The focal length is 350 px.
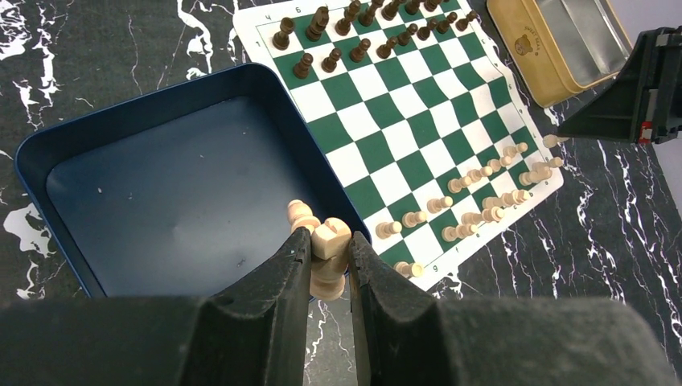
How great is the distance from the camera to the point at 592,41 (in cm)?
54.8

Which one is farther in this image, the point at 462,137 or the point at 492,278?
the point at 462,137

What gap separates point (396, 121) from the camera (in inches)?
15.12

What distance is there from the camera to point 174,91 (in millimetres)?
252

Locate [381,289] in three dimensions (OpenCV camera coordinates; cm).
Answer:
(1.1, 2.2, 8.3)

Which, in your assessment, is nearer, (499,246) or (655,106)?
(655,106)

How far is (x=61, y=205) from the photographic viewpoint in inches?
9.83

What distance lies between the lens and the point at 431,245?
36.7 centimetres

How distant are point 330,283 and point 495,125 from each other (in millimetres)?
389

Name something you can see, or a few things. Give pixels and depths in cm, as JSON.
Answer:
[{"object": "tray", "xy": [121, 129], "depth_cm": 25.9}]

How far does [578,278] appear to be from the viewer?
1.455ft

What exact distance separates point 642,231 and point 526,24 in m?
0.357

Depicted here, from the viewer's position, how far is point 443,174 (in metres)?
0.395

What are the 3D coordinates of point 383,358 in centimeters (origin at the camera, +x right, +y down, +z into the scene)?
(0.7, 2.5, 5.3)

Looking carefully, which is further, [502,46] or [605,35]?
[605,35]

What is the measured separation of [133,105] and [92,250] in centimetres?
11.0

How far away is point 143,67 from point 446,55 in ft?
1.139

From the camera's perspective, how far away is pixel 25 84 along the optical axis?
0.261 metres
